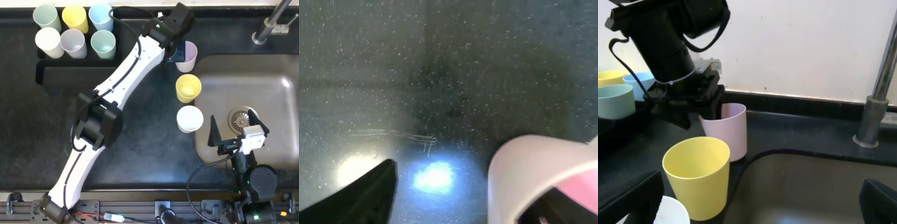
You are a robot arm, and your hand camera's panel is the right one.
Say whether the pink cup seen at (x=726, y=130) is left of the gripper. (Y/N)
Y
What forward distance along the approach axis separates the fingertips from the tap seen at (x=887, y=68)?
about 27.4cm
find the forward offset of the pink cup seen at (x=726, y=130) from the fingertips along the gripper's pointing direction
about 18.5cm
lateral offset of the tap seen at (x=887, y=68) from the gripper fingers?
right: 21.0cm
